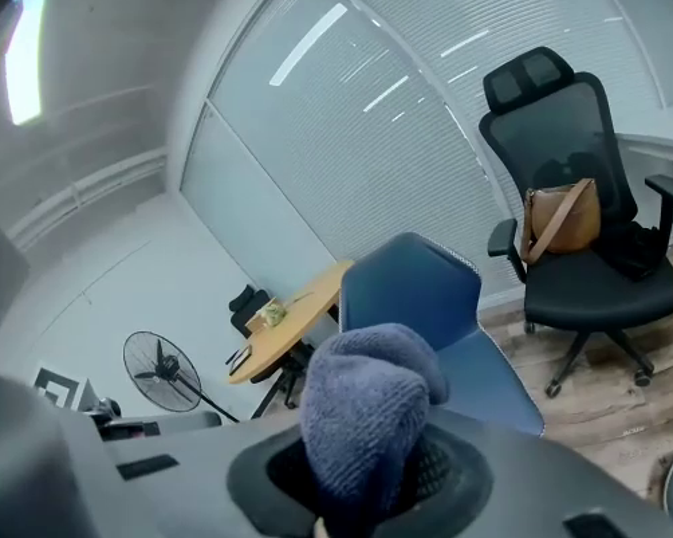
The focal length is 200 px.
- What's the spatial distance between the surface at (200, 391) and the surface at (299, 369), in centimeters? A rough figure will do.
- roughly 88 centimeters
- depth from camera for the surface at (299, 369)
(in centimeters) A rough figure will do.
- roughly 171 centimeters
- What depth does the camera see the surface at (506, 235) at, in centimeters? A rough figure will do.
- roughly 50 centimeters
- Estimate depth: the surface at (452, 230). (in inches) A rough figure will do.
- roughly 38 inches
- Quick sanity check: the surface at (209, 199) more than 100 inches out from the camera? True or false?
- false
